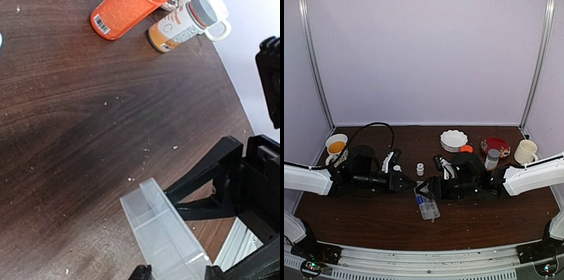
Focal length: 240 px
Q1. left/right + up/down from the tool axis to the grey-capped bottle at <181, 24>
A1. right by 0.1 inches; up by 4.8 inches

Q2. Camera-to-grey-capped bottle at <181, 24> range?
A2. 13.2 inches

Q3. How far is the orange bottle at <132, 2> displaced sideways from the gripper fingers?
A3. left by 2.1 inches

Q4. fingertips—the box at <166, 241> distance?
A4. 0.8 inches

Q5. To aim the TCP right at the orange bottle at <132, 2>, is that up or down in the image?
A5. up

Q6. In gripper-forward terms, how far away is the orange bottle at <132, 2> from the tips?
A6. 8.9 inches

